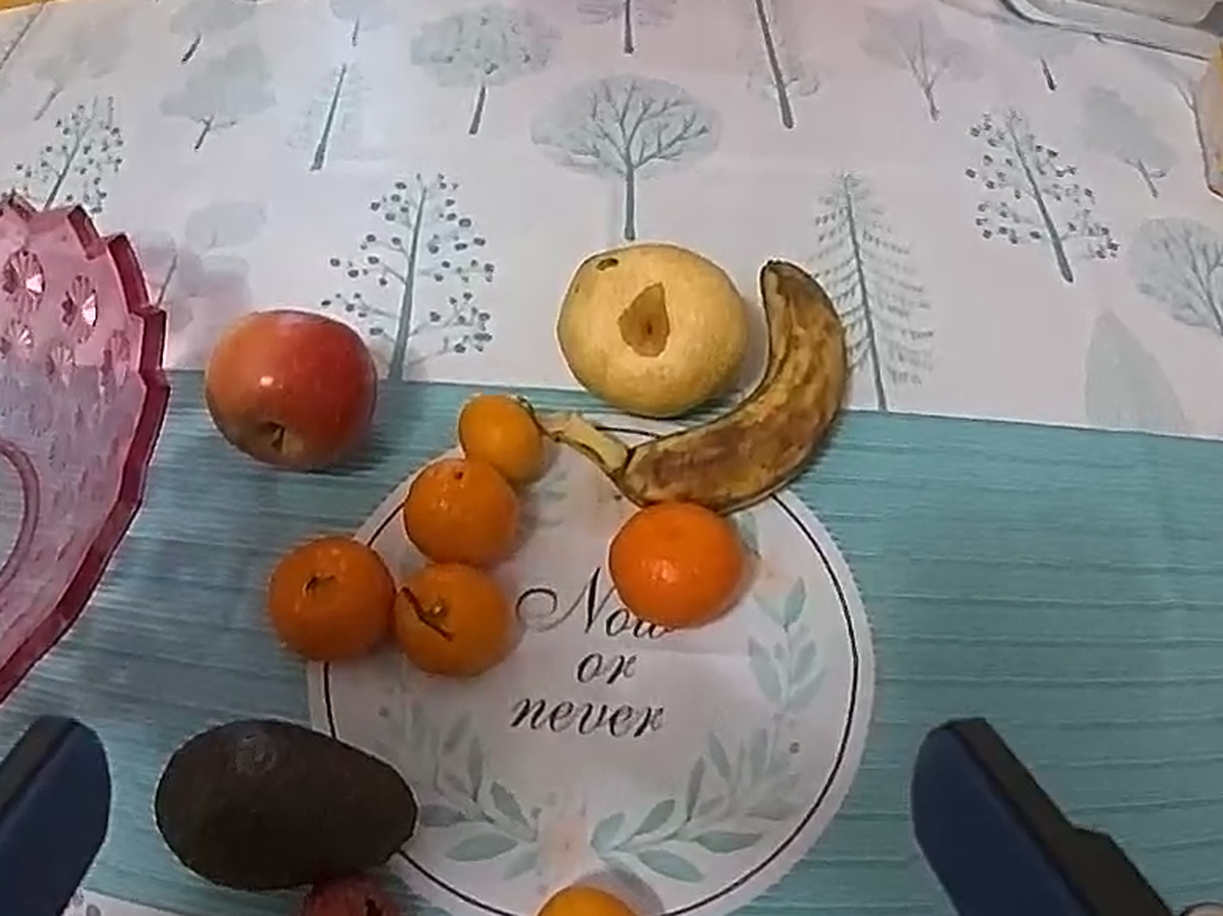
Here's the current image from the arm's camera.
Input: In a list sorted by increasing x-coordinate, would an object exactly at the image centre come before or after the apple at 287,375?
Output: after
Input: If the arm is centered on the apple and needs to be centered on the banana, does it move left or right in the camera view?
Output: right
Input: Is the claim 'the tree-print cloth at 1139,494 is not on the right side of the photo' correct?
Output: no
